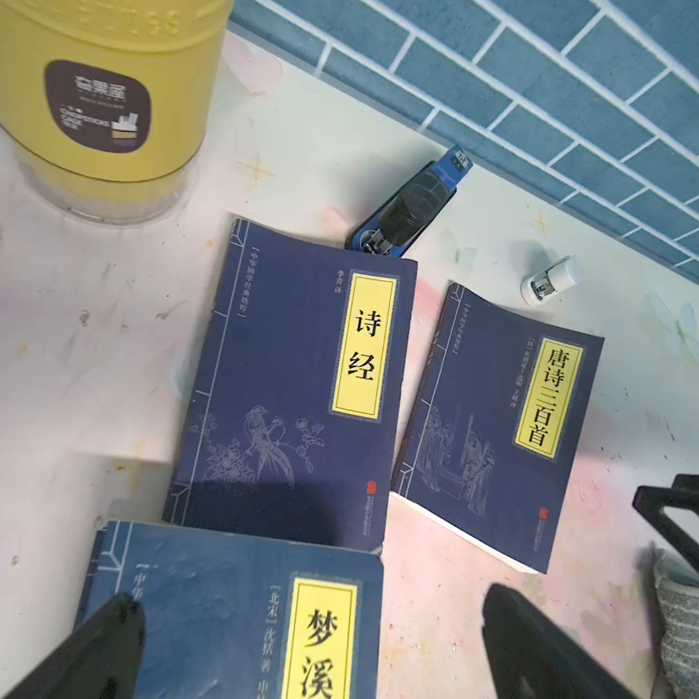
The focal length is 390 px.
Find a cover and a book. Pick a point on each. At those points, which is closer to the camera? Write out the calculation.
Cover: at (261, 613), depth ≈ 17.6 cm
Book: at (494, 430), depth ≈ 30.6 cm
Comparison: 17.6 < 30.6
Answer: cover
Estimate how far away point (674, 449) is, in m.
0.425
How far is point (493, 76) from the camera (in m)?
0.359
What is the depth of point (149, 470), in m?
0.215
